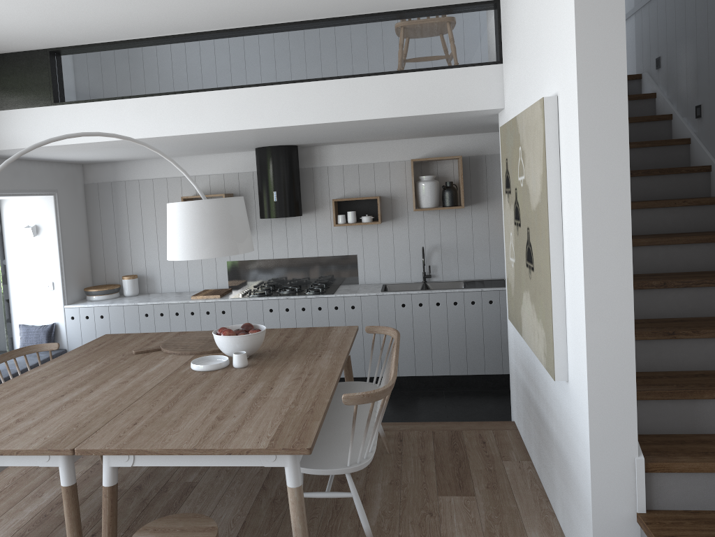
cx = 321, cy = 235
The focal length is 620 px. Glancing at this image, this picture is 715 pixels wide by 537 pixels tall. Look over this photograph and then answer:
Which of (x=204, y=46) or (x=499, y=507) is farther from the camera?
(x=204, y=46)

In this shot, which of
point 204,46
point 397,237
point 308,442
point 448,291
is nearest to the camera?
point 308,442

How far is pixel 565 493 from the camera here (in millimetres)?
2832

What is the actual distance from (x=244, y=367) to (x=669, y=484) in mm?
2051

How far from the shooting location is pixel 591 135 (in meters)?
2.29

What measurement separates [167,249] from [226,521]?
1456mm

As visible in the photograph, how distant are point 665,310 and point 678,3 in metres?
2.29

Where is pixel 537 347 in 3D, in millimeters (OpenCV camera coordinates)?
(1057, 549, 3013)

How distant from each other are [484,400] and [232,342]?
265 centimetres

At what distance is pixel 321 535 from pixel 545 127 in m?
2.19

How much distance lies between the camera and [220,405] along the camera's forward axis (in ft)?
9.14

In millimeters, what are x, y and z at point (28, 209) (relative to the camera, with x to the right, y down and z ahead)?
(-2864, -253, 6016)

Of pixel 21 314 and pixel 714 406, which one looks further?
pixel 21 314

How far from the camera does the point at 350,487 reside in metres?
2.77

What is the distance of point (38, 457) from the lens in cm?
250

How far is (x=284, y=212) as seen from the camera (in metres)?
5.81

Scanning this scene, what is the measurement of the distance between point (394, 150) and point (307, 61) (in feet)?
6.50

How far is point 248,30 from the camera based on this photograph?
4.25m

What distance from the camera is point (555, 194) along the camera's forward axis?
103 inches

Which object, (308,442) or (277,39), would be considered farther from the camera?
(277,39)

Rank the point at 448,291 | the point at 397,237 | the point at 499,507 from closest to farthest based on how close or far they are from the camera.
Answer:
the point at 499,507 < the point at 448,291 < the point at 397,237

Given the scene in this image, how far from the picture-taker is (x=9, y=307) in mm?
6119

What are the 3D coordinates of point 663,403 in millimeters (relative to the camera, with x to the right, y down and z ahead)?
(1448, 709, 2610)
